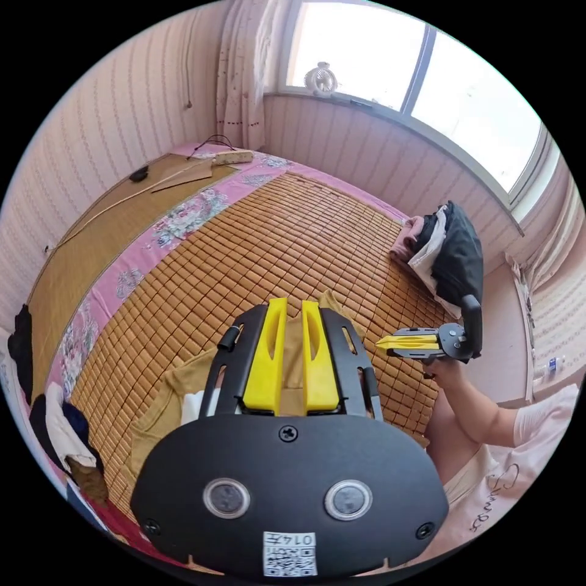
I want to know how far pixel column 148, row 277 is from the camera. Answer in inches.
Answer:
14.0 in.
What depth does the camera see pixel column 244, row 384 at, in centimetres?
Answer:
6.5 cm.
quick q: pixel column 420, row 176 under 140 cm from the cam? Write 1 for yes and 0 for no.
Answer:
1
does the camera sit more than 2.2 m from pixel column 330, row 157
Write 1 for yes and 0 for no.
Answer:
0
